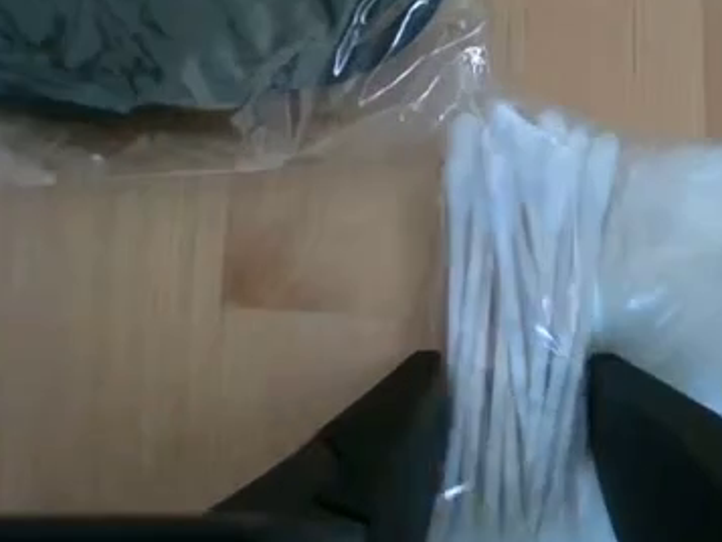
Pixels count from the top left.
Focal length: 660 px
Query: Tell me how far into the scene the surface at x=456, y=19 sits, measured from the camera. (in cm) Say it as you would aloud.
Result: eleven centimetres
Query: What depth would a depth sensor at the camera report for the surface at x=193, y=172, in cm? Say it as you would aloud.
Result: ten centimetres
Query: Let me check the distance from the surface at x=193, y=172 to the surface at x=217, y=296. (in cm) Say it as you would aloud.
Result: two centimetres
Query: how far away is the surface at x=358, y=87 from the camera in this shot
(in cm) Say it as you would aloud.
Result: eleven centimetres
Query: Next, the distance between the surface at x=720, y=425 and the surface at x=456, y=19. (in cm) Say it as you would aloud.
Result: eight centimetres
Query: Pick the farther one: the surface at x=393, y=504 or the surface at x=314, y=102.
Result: the surface at x=314, y=102
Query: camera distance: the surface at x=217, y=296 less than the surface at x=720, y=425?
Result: no
